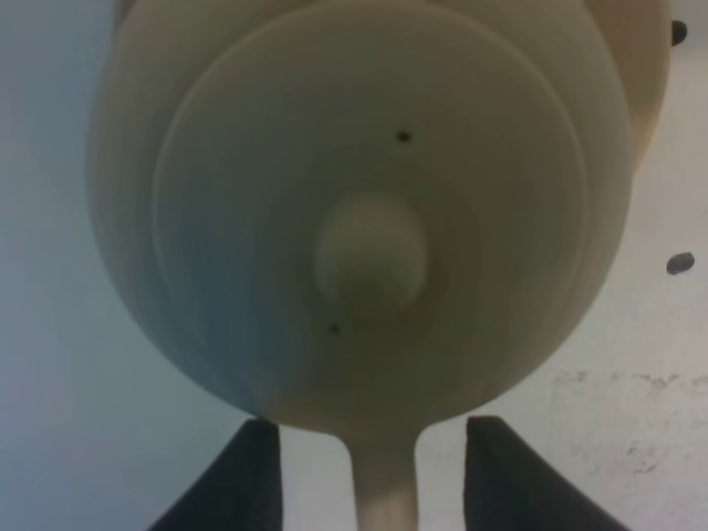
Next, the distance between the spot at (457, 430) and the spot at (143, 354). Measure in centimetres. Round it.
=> 9 cm
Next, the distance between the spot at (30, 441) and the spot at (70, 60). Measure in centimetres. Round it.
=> 12 cm
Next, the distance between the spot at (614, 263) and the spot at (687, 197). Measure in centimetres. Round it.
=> 2 cm
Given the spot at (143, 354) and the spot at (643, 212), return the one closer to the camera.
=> the spot at (643, 212)
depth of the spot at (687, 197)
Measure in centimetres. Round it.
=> 16 cm
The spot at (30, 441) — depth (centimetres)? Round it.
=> 21 cm
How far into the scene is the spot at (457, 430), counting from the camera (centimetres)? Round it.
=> 19 cm
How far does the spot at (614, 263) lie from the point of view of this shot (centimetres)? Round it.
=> 17 cm
